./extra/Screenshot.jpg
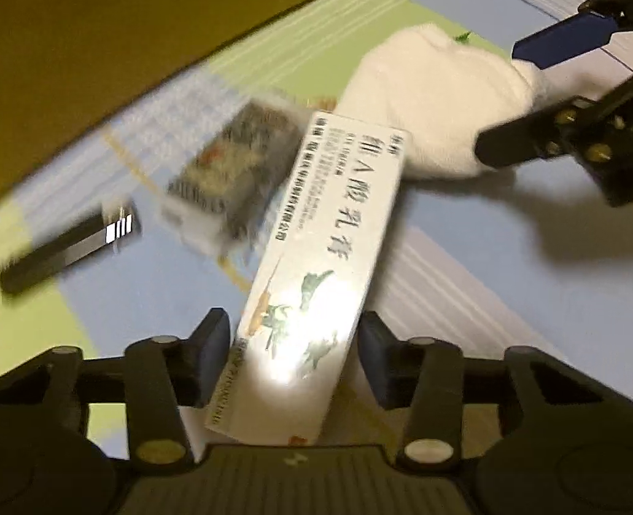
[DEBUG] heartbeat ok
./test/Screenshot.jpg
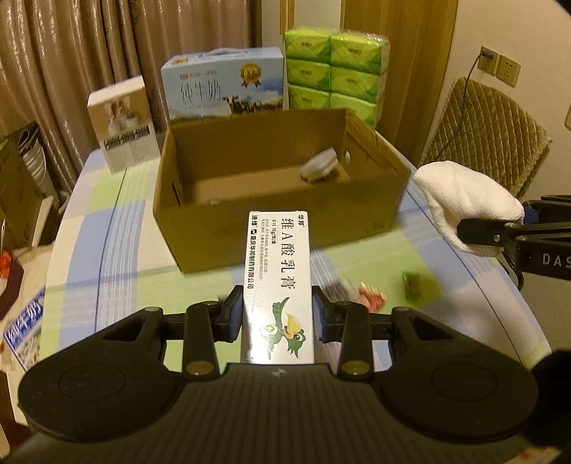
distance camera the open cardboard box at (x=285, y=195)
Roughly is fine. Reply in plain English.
30 centimetres, roughly.
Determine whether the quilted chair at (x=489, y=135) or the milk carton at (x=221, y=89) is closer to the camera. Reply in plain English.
That would be the milk carton.
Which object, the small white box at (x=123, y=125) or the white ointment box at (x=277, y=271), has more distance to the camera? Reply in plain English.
The small white box.
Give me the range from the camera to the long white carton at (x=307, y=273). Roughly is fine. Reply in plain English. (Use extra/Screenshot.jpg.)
Somewhere near 15 centimetres.
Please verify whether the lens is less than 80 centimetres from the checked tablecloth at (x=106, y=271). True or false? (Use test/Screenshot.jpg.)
true
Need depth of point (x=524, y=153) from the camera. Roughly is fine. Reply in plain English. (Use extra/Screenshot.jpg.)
Point (x=524, y=153) sits about 15 centimetres away.
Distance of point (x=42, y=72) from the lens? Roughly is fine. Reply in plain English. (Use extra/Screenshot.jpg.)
About 18 centimetres.
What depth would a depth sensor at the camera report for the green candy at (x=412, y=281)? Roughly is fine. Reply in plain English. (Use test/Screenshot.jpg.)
About 34 centimetres from the camera.
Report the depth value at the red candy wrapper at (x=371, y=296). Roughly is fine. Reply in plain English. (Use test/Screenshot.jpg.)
The camera is 33 centimetres from the red candy wrapper at (x=371, y=296).
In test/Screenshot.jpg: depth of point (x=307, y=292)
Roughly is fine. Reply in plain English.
About 14 centimetres.
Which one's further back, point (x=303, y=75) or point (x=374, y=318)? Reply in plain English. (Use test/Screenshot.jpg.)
That would be point (x=303, y=75).
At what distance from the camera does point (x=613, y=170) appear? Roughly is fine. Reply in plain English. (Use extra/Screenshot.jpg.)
11 centimetres.
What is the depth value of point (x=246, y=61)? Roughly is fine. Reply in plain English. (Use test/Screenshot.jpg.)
I'd say 48 centimetres.
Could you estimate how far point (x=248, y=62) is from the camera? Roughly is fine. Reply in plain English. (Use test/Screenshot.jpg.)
Point (x=248, y=62) sits about 49 centimetres away.
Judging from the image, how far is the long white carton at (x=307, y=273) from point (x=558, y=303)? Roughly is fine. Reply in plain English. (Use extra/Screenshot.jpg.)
That's roughly 12 centimetres.
